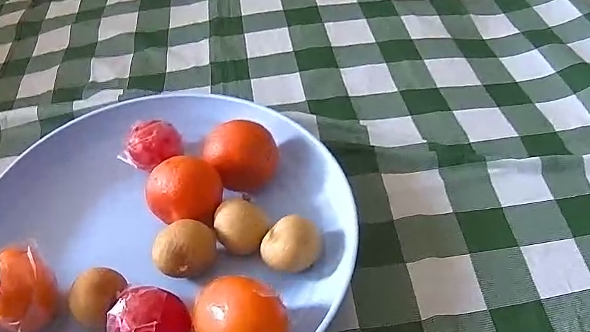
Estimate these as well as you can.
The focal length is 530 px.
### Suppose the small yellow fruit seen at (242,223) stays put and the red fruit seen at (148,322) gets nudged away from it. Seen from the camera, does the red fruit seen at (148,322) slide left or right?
left

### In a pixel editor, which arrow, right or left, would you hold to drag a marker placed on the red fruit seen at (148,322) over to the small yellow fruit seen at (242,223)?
right

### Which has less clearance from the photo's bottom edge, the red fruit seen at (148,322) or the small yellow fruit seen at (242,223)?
the red fruit

